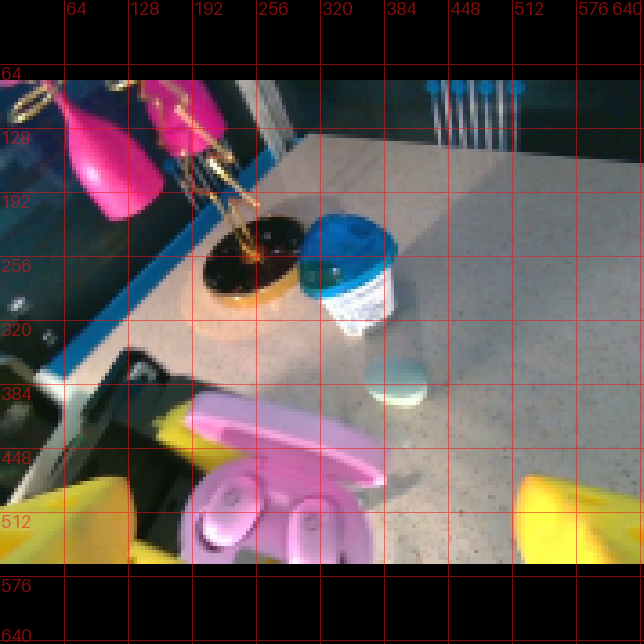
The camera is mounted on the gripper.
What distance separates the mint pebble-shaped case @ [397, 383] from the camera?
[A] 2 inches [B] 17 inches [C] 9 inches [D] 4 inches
B
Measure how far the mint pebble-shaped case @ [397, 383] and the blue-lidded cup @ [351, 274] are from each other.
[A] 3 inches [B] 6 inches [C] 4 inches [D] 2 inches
C
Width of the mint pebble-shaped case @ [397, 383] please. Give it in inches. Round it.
2 inches
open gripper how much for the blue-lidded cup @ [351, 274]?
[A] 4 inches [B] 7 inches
A
